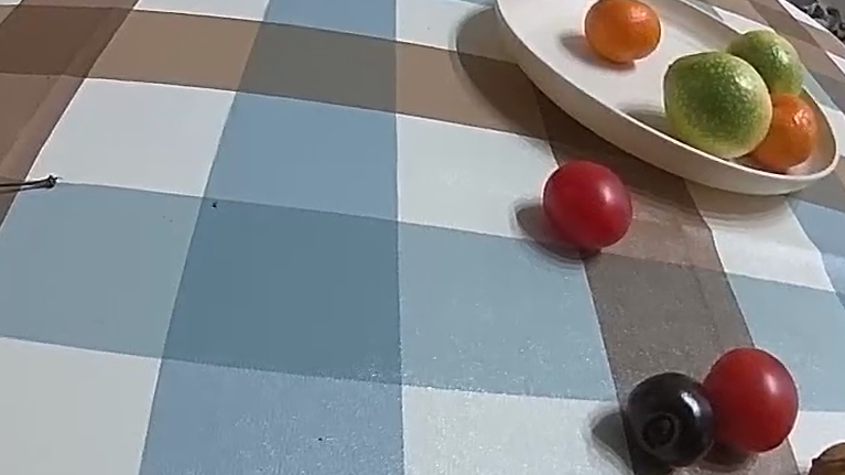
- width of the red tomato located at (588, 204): 3 cm
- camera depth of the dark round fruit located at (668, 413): 17 cm
